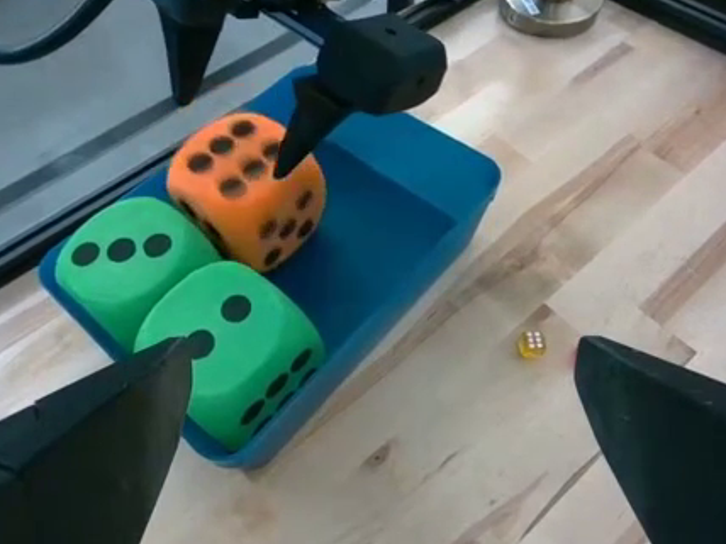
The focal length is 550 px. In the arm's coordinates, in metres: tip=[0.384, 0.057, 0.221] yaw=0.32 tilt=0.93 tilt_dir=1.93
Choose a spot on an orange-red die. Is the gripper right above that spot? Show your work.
Orange-red die: at (246, 188)
Where the gripper would land: (380, 526)
Offset right in the picture ≈ -0.077 m
Offset up in the picture ≈ 0.179 m
Picture right, in the arm's axes = (cos(yaw), sin(yaw)) = (cos(0.32), sin(0.32)) = (0.949, 0.315)
Picture up, in the arm's axes = (-sin(yaw), cos(yaw)) = (-0.315, 0.949)
Move = offset right × picture right + offset up × picture up = -0.077 × (0.949, 0.315) + 0.179 × (-0.315, 0.949) = (-0.129, 0.146) m
New position = tip + move = (0.384, 0.057) + (-0.129, 0.146) = (0.255, 0.203) m
Distance to move = √((-0.129)² + 0.146²) = 0.195 m
Lined up (within 0.02 m)? 0.195 ≥ 0.02, so no
